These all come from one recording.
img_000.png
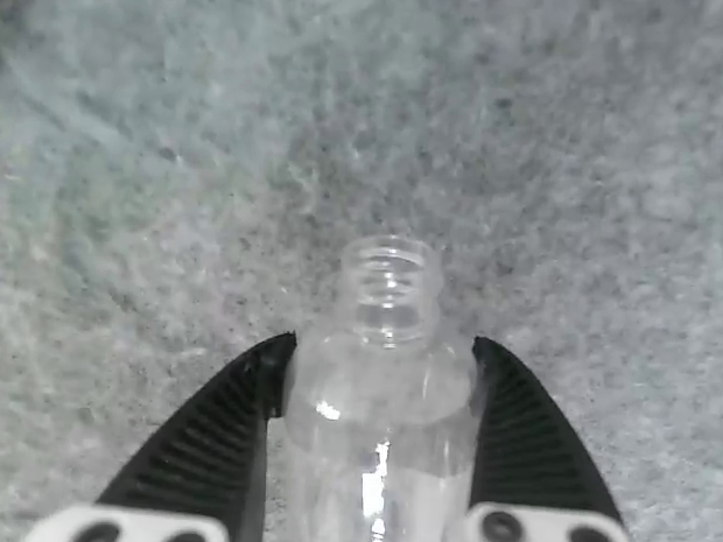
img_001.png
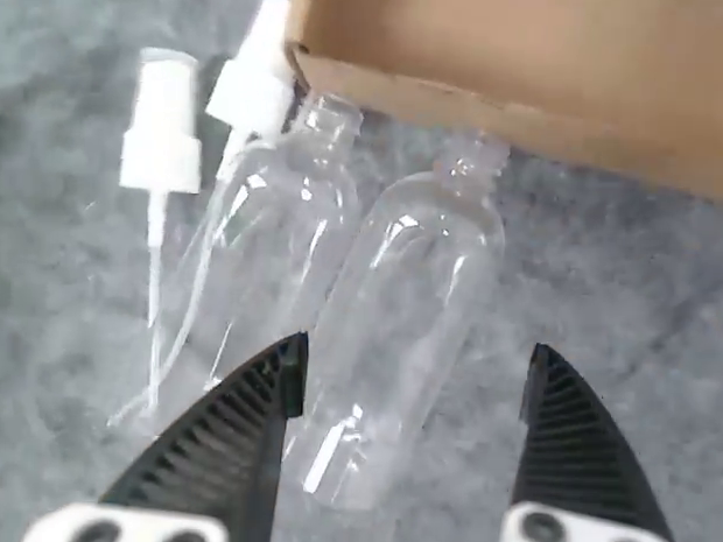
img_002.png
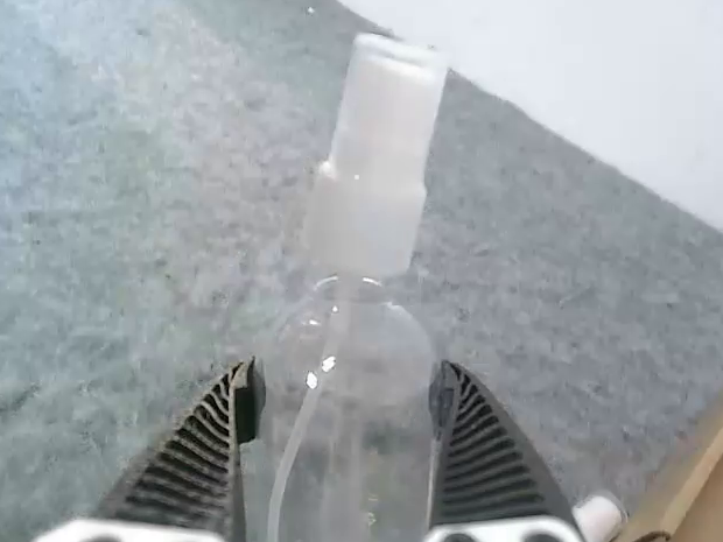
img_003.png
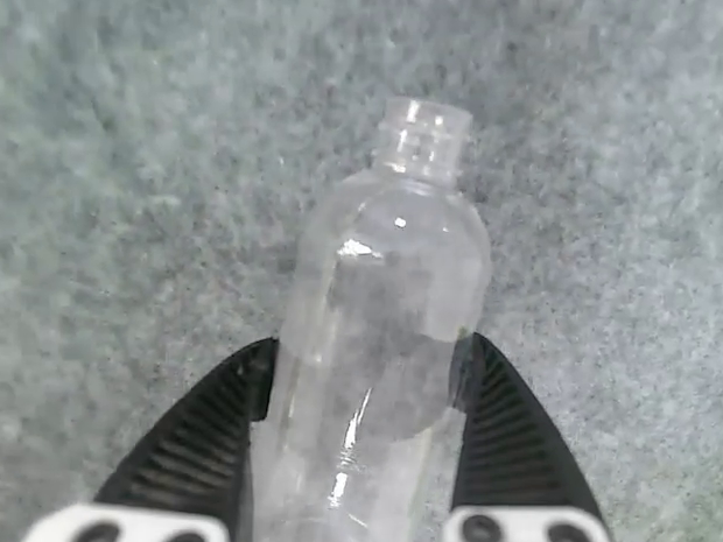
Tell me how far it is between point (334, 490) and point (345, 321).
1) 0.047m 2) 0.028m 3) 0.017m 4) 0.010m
1

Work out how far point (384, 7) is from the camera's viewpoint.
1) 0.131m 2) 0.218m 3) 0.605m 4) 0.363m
1

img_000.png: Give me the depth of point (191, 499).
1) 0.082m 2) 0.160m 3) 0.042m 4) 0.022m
1

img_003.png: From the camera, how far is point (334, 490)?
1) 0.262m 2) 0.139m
2

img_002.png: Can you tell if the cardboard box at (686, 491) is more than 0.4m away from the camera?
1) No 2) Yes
1

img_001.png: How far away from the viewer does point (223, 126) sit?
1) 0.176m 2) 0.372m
1

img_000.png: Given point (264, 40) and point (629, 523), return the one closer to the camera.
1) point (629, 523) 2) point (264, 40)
2

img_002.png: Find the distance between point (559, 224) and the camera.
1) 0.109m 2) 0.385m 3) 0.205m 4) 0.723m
2

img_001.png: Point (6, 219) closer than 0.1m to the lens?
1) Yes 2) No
2

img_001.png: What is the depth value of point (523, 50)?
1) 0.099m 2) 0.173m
2

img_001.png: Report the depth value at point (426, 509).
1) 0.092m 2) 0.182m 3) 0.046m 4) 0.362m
2

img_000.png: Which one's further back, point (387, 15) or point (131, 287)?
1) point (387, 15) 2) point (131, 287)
2

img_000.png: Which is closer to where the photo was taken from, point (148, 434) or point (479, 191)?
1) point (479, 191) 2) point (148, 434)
1

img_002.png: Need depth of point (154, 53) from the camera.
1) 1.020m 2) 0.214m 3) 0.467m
3

